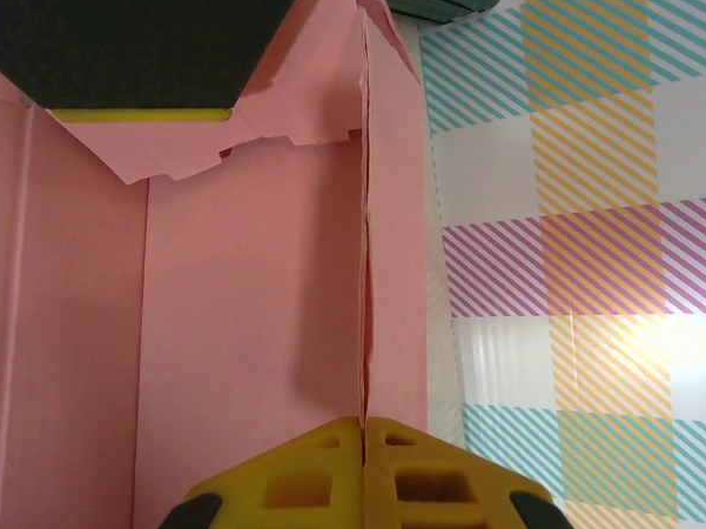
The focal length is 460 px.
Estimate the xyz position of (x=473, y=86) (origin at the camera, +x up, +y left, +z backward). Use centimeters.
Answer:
(15.5, -10.6, -40.2)

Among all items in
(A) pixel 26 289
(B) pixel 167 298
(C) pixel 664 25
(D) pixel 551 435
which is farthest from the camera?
(D) pixel 551 435

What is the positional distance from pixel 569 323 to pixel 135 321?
352 mm

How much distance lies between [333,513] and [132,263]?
0.411 feet

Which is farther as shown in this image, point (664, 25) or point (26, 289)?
point (664, 25)

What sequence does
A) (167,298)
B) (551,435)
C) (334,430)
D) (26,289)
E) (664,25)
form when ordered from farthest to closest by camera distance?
(551,435), (664,25), (167,298), (26,289), (334,430)

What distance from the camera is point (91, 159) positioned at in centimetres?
14.3

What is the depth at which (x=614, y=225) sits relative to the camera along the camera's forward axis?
1.196ft

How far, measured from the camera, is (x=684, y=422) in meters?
0.360

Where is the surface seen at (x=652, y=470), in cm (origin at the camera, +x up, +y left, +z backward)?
(-17.1, -24.9, -37.7)

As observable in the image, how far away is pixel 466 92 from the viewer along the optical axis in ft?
1.331

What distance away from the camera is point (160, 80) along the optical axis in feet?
0.291

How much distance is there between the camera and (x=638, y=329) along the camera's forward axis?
0.367 meters

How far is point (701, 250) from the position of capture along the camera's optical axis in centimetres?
33.9

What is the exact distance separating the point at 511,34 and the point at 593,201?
15.3cm

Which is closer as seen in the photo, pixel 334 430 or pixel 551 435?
pixel 334 430

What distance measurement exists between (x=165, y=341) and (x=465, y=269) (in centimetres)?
32.3

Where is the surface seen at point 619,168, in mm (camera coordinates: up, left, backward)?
(75, -208, -357)

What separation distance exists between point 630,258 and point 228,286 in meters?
0.337

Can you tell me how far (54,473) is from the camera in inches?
5.11

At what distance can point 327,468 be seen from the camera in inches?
2.77

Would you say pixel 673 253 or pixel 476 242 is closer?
pixel 673 253

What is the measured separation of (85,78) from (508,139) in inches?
14.45
